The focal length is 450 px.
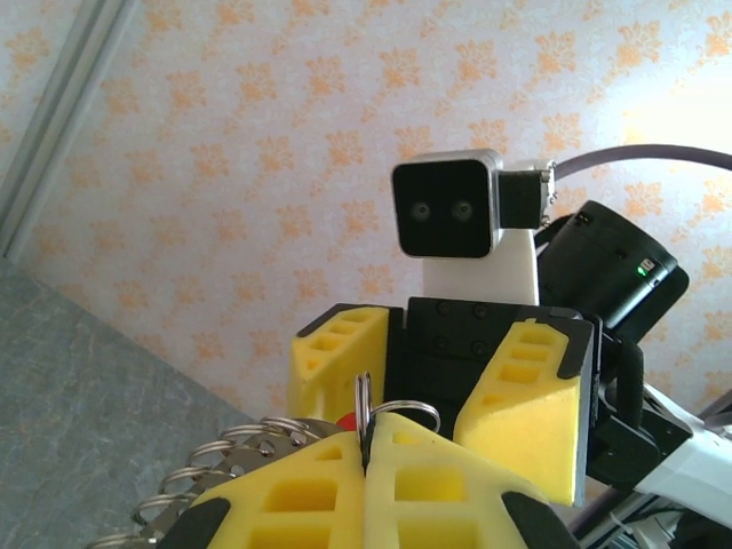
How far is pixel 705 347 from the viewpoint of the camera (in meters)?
0.644

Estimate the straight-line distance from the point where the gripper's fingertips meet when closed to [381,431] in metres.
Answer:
0.009

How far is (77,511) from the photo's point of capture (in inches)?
17.07

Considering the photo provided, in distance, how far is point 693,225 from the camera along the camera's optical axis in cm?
59.1

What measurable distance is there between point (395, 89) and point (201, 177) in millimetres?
289

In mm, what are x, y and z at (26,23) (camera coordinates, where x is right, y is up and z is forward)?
(-369, 279, 495)

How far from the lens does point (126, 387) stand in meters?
0.587

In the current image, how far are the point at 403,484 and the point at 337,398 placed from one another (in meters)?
0.080

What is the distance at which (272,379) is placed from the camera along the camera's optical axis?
2.349 feet

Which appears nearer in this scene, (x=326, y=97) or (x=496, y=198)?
(x=496, y=198)

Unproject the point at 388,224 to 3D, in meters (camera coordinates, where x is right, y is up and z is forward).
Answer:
(0.039, 0.071, 0.627)

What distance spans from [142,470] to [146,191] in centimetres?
37.1

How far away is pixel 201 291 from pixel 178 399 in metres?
0.160

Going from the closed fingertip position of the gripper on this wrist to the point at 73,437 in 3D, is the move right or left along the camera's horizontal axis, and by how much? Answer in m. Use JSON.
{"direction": "left", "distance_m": 0.316}

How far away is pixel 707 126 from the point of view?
1.807 ft

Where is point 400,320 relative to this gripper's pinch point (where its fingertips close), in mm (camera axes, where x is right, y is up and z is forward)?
(16, 15, 102)

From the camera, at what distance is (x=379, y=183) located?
2.003ft

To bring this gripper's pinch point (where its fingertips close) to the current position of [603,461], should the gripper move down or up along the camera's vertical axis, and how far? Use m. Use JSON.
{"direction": "down", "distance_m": 0.070}

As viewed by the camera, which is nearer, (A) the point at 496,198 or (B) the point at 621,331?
(A) the point at 496,198

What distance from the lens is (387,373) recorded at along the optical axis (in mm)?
185

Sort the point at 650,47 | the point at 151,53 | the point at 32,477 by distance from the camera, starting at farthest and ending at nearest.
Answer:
the point at 151,53
the point at 650,47
the point at 32,477

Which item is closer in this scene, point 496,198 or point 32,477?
point 496,198

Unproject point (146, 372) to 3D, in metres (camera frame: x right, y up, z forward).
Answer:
(-0.301, -0.136, 0.630)

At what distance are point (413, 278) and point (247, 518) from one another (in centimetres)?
59.6

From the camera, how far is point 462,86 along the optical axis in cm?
56.4

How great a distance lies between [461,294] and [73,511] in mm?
454

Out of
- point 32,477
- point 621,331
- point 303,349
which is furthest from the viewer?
point 32,477
